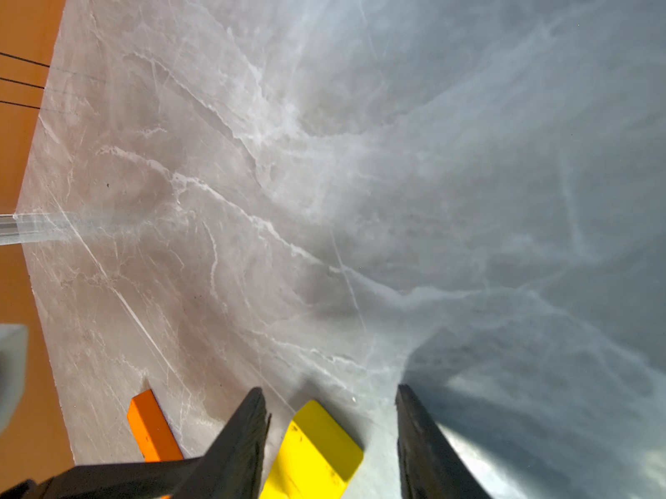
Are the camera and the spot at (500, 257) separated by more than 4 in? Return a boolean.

false

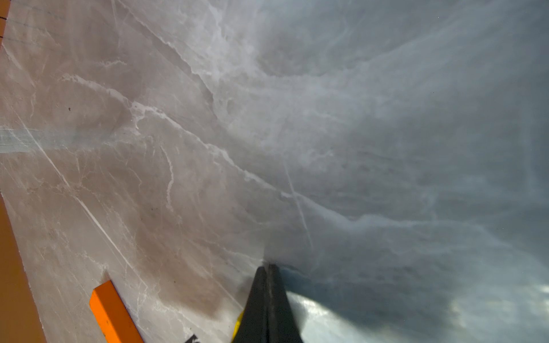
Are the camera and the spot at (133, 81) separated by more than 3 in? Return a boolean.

true

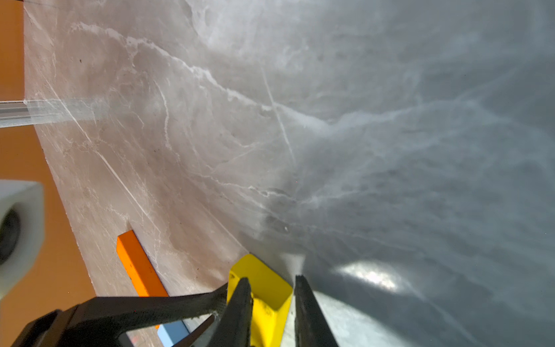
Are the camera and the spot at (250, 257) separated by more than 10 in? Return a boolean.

false

